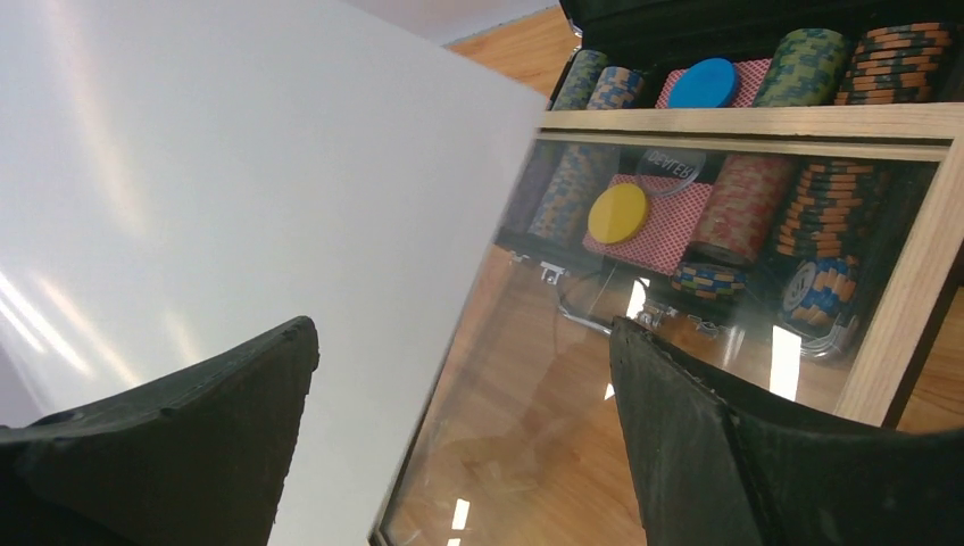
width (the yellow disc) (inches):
1.9
